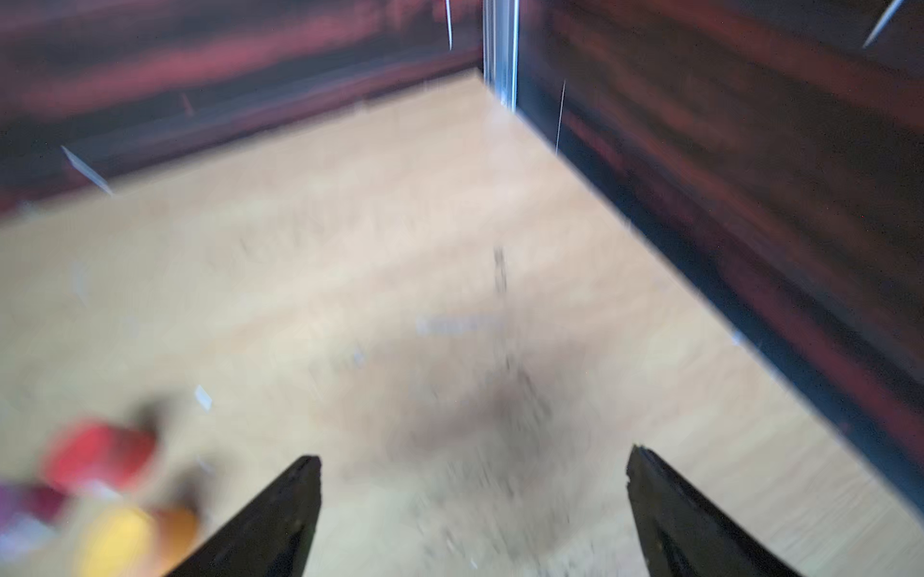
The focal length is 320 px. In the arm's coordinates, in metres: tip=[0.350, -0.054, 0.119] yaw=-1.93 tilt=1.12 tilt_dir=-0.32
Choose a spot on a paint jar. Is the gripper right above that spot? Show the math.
Paint jar: at (101, 455)
Where the gripper would land: (485, 507)
Error right in the picture ≈ -0.212 m
Error up in the picture ≈ 0.020 m
Picture right, in the arm's axes = (cos(yaw), sin(yaw)) = (cos(-1.93), sin(-1.93)) = (-0.352, -0.936)
Picture up, in the arm's axes = (-sin(yaw), cos(yaw)) = (0.936, -0.352)
Move = error right · picture right + error up · picture up = -0.212 · (-0.352, -0.936) + 0.020 · (0.936, -0.352) = (0.093, 0.191) m
New position = tip + move = (0.350, -0.054) + (0.093, 0.191) = (0.443, 0.137) m
Distance to move = √(0.093² + 0.191²) = 0.212 m
Lined up (within 0.02 m)? 0.212 ≥ 0.02, so no
